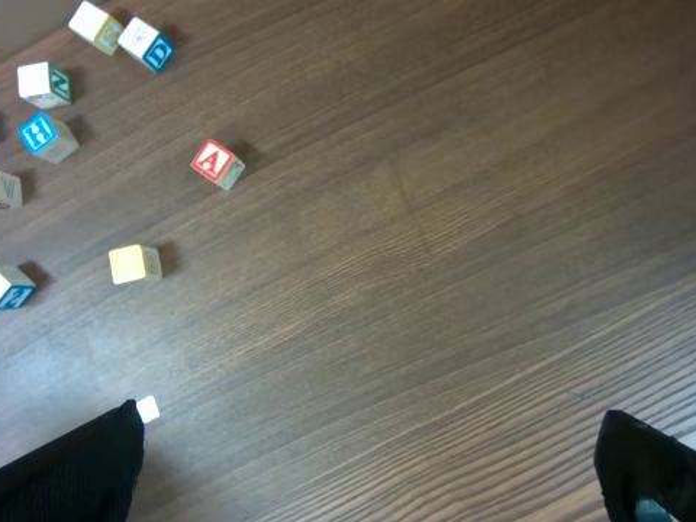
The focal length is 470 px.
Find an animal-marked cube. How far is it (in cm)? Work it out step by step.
Position in the image: (47, 137)
Endpoints: (31, 152), (65, 124)
Size in pixels = √((65 − 31)² + (152 − 124)²) = 44 px
Actual size ≈ 3.9 cm
Depth = focal length × actual size ÷ size in pixels = 470 × 3.9 ÷ 44 = 41.7 cm
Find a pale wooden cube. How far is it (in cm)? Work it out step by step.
Position in the image: (134, 261)
Endpoints: (133, 245), (137, 280)
Size in pixels = √((137 − 133)² + (280 − 245)²) = 35 px
Actual size ≈ 3.1 cm
Depth = focal length × actual size ÷ size in pixels = 470 × 3.1 ÷ 35 = 41.6 cm
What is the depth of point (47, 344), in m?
0.441
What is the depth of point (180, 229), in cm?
44.2
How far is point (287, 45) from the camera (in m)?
0.453
